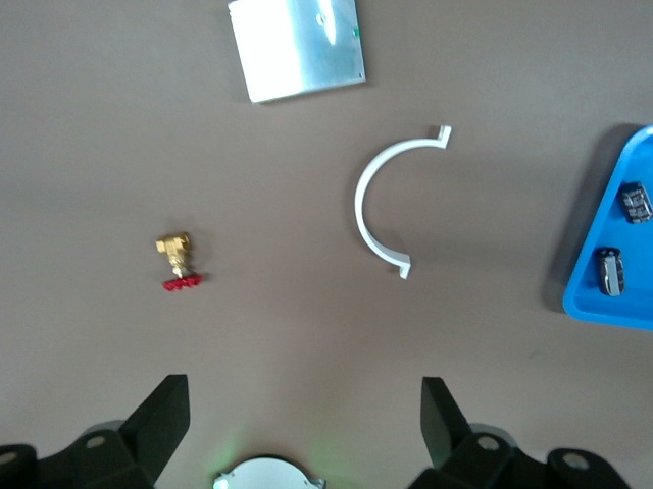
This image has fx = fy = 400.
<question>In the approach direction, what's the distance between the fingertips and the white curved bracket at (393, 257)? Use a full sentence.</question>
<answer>Looking down the gripper's axis, the fingertips are behind the white curved bracket at (393, 257) by 0.361 m.</answer>
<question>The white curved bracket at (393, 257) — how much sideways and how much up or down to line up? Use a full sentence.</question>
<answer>The end effector points straight at the white curved bracket at (393, 257) after shifting 0.093 m right and 0.020 m up.</answer>
